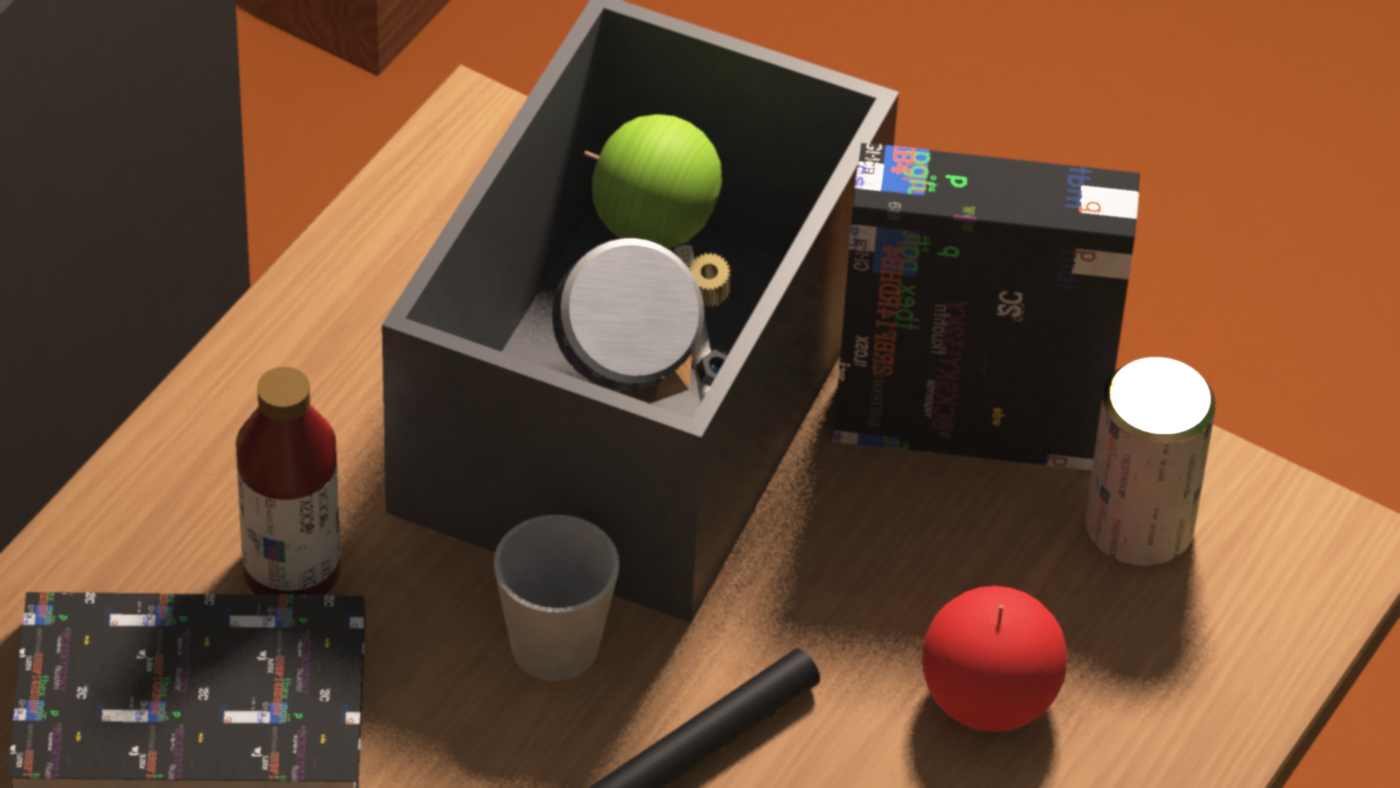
estimated depth of the book at (188, 691) (meters): 2.87
pixel (1389, 86) vs the cup at (556, 593) closest: cup at (556, 593)
distance from camera to the can at (627, 314) (meters): 2.89
pixel (337, 626) depth from viewpoint (meters): 2.90
sensor-to-pixel (550, 182) distance (meters): 3.05
